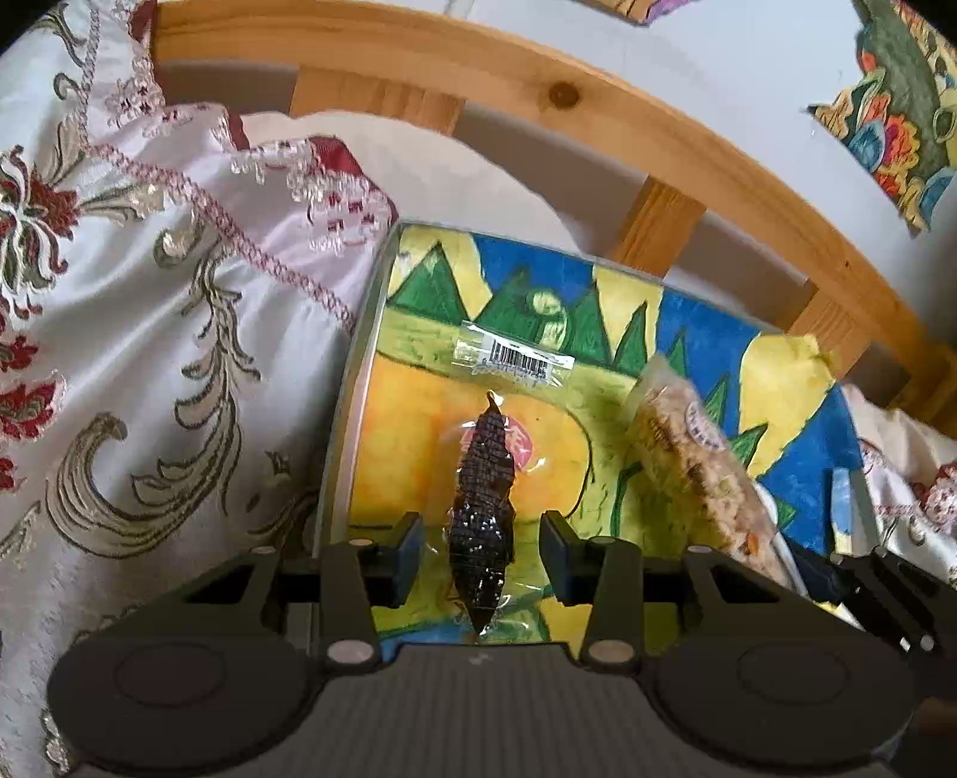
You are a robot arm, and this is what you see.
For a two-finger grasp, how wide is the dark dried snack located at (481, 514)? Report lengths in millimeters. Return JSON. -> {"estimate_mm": 22}
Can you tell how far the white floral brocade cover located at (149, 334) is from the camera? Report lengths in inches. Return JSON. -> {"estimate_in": 5.5}
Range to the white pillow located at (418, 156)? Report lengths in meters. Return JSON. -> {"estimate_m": 0.230}
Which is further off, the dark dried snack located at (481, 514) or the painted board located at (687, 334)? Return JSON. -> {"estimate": "painted board"}
